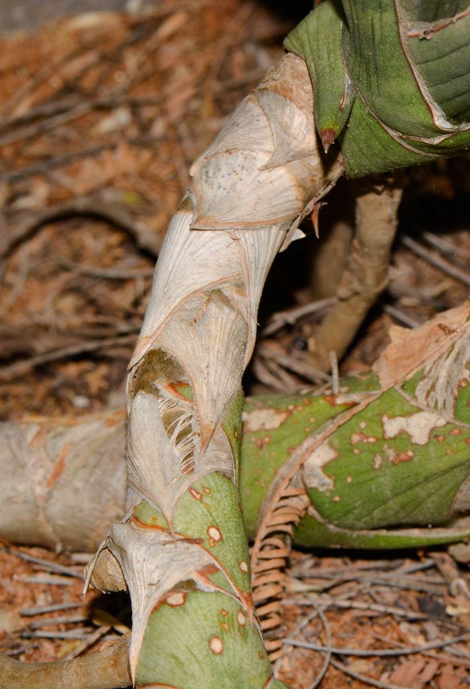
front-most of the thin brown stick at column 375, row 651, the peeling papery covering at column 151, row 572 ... The peeling papery covering
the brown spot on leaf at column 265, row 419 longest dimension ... 2 cm
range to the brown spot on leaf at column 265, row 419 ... 35 cm
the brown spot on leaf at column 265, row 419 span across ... 1 cm
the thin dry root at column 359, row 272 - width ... 2 cm
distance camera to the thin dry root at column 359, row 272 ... 36 cm
